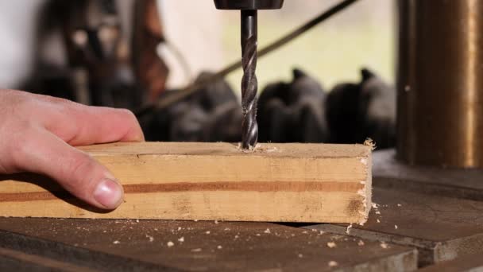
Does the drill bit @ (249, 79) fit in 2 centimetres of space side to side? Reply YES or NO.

YES

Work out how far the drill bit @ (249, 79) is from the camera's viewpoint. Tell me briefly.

Approximately 90.0 centimetres.

